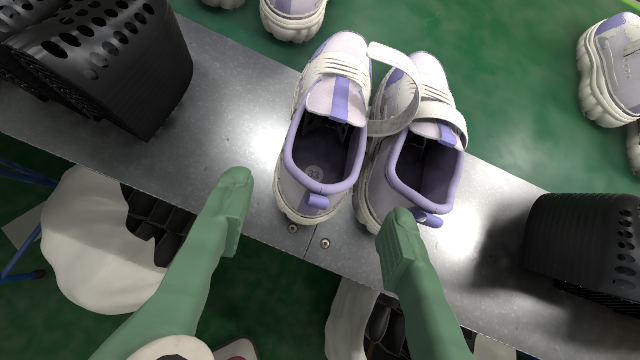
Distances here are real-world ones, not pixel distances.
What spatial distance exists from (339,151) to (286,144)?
0.083 meters

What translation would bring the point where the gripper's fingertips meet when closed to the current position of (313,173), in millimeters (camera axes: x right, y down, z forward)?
(-5, -24, 104)

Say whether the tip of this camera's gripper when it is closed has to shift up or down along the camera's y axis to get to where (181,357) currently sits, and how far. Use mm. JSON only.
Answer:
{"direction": "down", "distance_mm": 18}

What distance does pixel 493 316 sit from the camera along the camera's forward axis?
10.12 inches

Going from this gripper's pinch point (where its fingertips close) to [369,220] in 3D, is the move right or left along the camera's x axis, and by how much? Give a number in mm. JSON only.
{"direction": "right", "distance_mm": 48}

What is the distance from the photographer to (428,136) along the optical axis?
0.182 metres

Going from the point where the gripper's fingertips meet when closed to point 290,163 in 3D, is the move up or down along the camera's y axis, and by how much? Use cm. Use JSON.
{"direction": "up", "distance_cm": 2.9}

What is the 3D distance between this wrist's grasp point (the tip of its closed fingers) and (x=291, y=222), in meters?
0.114

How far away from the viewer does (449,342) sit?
0.233 feet

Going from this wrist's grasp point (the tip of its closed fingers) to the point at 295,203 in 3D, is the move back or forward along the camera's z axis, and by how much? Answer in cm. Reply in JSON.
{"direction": "forward", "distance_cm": 6.3}

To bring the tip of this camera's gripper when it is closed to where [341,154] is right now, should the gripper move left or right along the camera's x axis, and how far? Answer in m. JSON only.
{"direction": "right", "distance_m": 0.023}

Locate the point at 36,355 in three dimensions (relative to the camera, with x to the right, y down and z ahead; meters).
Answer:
(-0.934, 0.578, 0.785)

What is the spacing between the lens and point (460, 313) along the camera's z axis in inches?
9.90

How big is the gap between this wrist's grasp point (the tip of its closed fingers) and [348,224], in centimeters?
12.6

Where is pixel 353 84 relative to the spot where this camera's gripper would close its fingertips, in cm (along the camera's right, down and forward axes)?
(3.0, -10.1, 7.3)

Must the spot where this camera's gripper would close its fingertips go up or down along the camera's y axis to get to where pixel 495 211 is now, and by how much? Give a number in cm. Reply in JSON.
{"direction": "down", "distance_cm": 2.1}

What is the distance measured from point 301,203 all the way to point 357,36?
0.191 meters

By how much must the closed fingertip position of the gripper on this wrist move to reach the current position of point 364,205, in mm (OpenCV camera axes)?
(43, 7, 92)

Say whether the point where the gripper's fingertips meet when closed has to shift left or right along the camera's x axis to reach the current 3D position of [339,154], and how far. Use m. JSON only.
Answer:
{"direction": "right", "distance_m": 0.021}

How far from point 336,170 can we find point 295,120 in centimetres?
8.0
